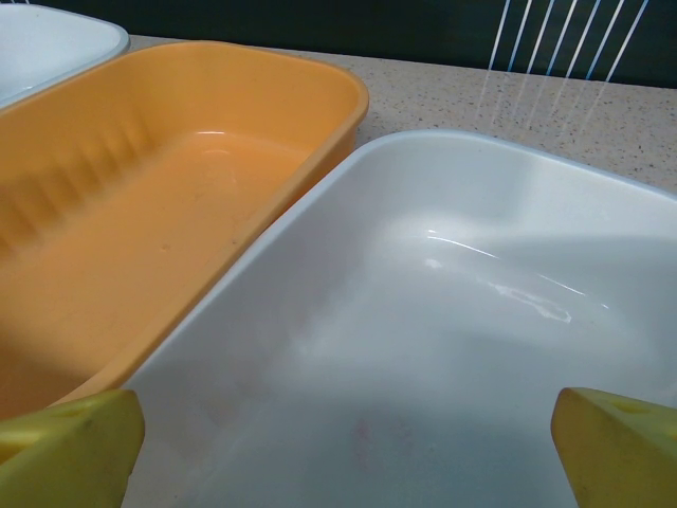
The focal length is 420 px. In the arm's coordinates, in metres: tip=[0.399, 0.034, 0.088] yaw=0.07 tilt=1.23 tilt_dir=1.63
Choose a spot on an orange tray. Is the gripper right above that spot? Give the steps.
Orange tray: at (160, 212)
Where the gripper would land: (338, 501)
Error right in the image ≈ -0.107 m
Error up in the image ≈ 0.150 m
Image right, in the arm's axes = (cos(yaw), sin(yaw)) = (cos(0.07), sin(0.07)) = (0.998, 0.070)
Image up, in the arm's axes = (-sin(yaw), cos(yaw)) = (-0.070, 0.998)
Move = error right × image right + error up × image up = -0.107 × (0.998, 0.070) + 0.150 × (-0.070, 0.998) = (-0.117, 0.142) m
Target = tip + move = (0.399, 0.034) + (-0.117, 0.142) = (0.282, 0.176) m
Distance to move = √((-0.117)² + 0.142²) = 0.184 m
Lined up (within 0.02 m)? 0.184 ≥ 0.02, so no
